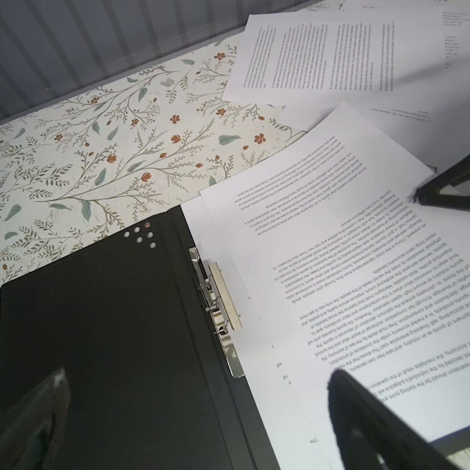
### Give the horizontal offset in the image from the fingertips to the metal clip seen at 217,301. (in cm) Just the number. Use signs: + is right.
2.5

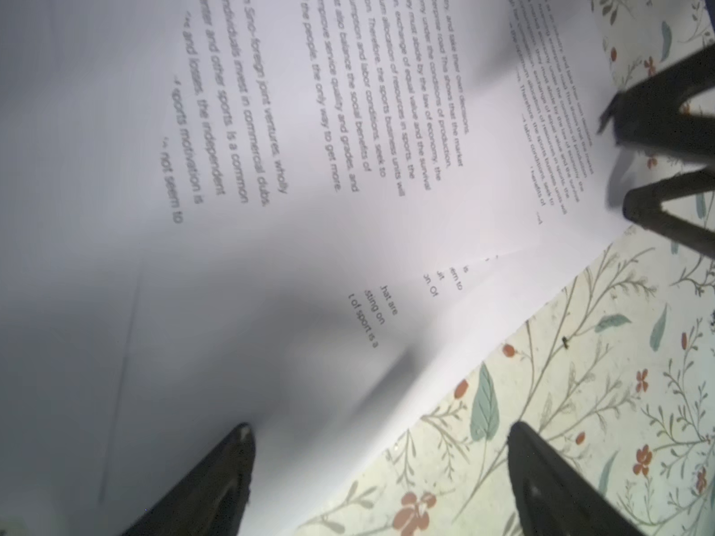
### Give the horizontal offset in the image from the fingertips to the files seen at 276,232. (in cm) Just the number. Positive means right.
-3.4

